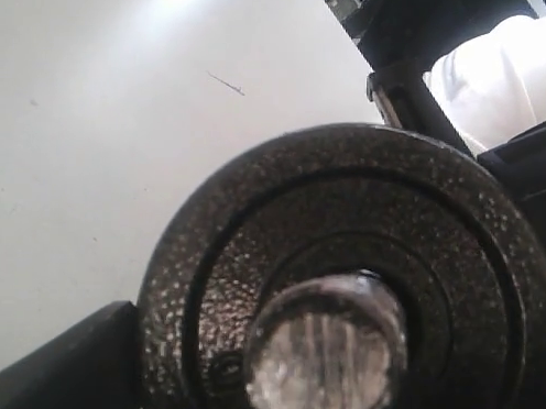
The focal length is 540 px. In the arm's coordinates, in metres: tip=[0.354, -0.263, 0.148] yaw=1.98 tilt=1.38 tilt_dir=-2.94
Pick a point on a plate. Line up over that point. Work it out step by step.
Plate: at (360, 208)
Where the gripper would land: (354, 338)
Gap right in the image ≈ -0.019 m
Gap up in the image ≈ 0.012 m
Image right, in the arm's axes = (cos(yaw), sin(yaw)) = (cos(1.98), sin(1.98)) = (-0.398, 0.917)
Image up, in the arm's axes = (-sin(yaw), cos(yaw)) = (-0.917, -0.398)
Move = gap right × image right + gap up × image up = -0.019 × (-0.398, 0.917) + 0.012 × (-0.917, -0.398) = (-0.003, -0.022) m
Goal = tip + move = (0.354, -0.263) + (-0.003, -0.022) = (0.351, -0.285) m
Distance to move = √((-0.003)² + (-0.022)²) = 0.022 m
Lined up already (within 0.02 m)? 0.022 ≥ 0.02, so no
